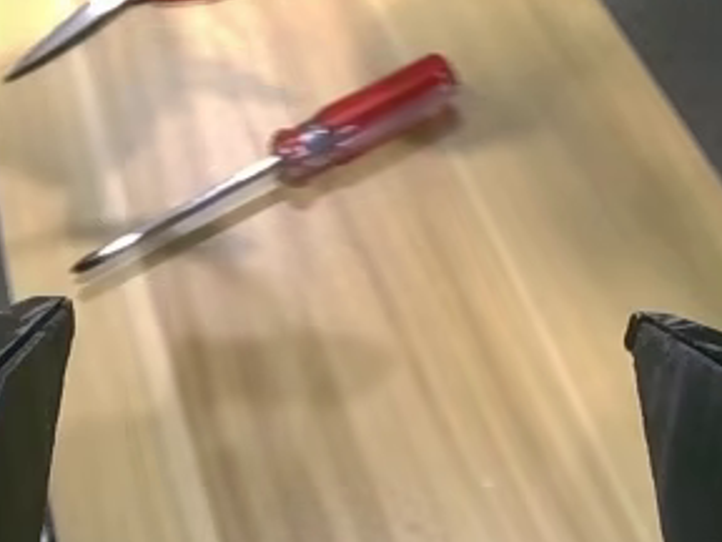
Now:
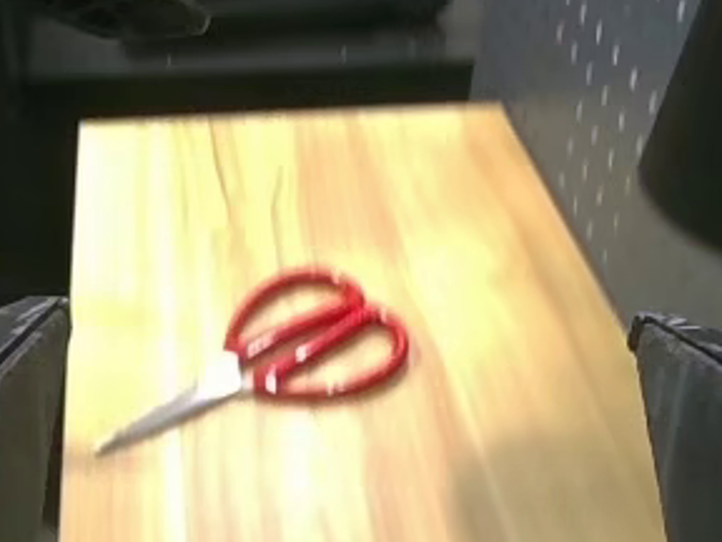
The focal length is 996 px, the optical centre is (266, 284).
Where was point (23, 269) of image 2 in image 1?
out of view
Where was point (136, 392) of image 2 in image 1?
[39, 22]
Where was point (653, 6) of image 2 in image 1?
out of view
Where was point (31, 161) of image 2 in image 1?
out of view
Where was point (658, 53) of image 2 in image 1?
out of view
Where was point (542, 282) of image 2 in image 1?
out of view
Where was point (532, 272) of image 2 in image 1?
out of view
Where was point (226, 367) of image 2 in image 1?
out of view
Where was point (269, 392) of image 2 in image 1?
out of view
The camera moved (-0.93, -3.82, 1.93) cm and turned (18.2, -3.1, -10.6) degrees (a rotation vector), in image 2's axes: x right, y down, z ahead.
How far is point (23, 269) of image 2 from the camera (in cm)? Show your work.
Match in image 1: out of view, so can't triangulate
Depth: about 86.3 cm
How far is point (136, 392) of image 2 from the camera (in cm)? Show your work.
Match in image 1: (39, 22)
Lens distortion: small
Corrected for the turn = (39, 22) rotated by (-18.2, 3.1, 10.6) degrees = (123, 313)
Disparity in y = 313 - 392 = -79 px
Pixels from centre = 313 - 284 = 29 px
Depth = (focal length * move down - pixels from centre * move ahead) / disparity = (996 * (-3.82) - 29 * 1.93) / (-79) = (-3804.72 - 55.97) / (-79) = -3860.69 / (-79) = 48.9 cm
